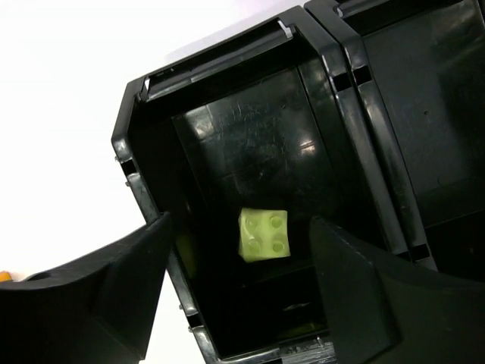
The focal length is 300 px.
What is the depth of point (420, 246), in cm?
14.2
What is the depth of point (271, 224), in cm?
20.7
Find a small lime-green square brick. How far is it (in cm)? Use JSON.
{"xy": [263, 229], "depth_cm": 20.8}
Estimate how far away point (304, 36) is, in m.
0.15
